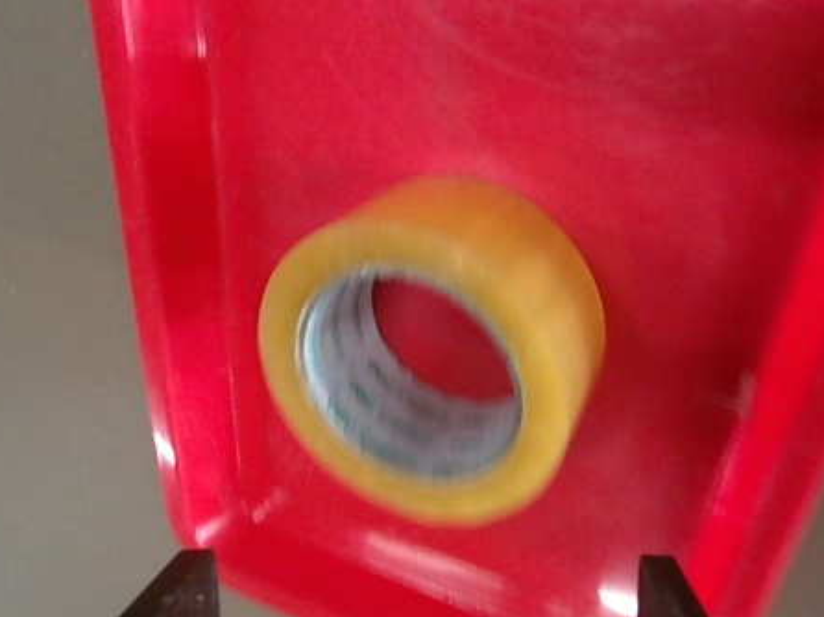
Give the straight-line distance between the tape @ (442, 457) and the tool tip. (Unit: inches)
The tape is located 3.9 inches from the end effector's fingertips.
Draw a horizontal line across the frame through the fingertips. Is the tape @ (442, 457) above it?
Yes.
